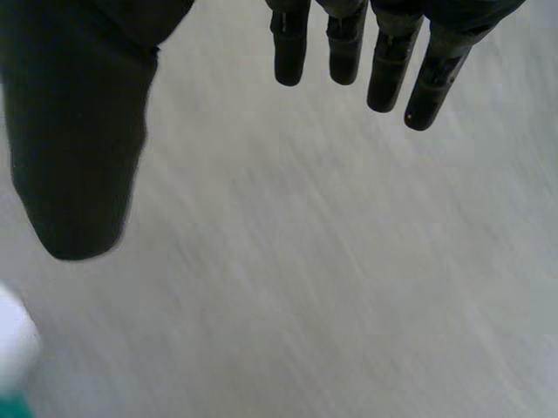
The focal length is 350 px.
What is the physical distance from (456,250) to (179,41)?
72.3 cm

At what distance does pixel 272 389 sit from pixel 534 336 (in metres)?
0.735

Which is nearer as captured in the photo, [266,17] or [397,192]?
[266,17]

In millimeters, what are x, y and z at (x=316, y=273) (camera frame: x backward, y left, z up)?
(-698, -83, -136)

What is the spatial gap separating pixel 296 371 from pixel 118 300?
39.1 centimetres

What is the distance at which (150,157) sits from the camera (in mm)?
571

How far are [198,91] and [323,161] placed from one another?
0.856 ft

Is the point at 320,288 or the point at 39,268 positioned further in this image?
the point at 320,288

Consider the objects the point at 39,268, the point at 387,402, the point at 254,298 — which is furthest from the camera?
the point at 387,402

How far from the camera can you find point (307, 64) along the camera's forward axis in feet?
2.029

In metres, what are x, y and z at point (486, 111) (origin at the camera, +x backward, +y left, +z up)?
(-0.749, -0.464, 0.208)

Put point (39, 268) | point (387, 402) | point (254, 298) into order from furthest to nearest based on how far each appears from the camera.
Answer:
point (387, 402), point (254, 298), point (39, 268)

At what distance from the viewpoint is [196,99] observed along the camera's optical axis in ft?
1.889

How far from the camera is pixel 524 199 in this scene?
0.823 m

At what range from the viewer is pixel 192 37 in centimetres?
55.7

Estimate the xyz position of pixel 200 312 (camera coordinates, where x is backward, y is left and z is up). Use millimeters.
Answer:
(-643, 141, -199)

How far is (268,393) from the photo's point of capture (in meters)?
0.715

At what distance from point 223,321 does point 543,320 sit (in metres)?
0.864

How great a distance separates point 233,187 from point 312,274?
0.790 feet

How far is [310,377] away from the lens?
0.738 metres

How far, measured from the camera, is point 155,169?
577 mm

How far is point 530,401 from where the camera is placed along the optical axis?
96.0cm

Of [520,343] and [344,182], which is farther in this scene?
[520,343]
